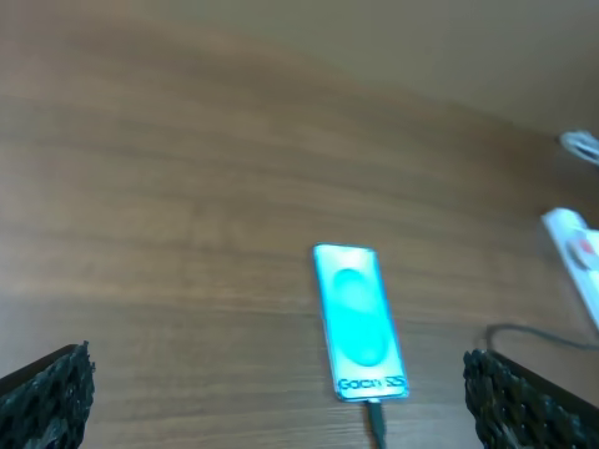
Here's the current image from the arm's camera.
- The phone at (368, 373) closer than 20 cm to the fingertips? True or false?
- False
